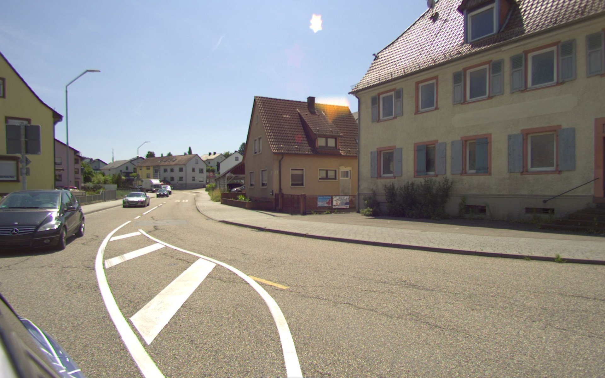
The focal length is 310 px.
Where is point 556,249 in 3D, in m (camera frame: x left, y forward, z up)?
(-6.14, 7.45, -1.42)

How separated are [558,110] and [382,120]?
791cm

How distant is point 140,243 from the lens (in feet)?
31.5

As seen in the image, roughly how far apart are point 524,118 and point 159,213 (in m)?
21.4

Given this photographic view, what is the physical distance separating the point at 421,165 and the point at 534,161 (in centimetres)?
463

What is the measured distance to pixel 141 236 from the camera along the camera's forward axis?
11.2 metres

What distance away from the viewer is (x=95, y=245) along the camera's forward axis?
30.2 feet

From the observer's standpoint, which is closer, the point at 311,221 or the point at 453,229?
the point at 453,229

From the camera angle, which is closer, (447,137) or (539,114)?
(539,114)

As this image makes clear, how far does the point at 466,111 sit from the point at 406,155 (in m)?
3.42

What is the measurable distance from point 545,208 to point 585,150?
2324mm

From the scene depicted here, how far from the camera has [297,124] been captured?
86.5 feet

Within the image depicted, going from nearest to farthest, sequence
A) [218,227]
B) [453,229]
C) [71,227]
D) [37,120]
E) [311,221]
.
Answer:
1. [71,227]
2. [453,229]
3. [218,227]
4. [311,221]
5. [37,120]

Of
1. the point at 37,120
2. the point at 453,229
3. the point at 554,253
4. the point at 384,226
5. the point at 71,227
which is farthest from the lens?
the point at 37,120

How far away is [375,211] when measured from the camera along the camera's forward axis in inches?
648

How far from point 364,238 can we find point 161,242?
20.7ft

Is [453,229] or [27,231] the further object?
[453,229]

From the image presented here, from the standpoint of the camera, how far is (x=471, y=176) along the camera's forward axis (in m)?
13.9

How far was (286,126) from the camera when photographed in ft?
84.5

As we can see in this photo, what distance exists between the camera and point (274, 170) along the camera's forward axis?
23.4 m

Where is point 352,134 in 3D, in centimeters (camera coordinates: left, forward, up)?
(-487, 2796, 458)

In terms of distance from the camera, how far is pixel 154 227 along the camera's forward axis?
14030 mm

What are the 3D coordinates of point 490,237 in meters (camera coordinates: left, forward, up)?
(-5.60, 9.14, -1.41)
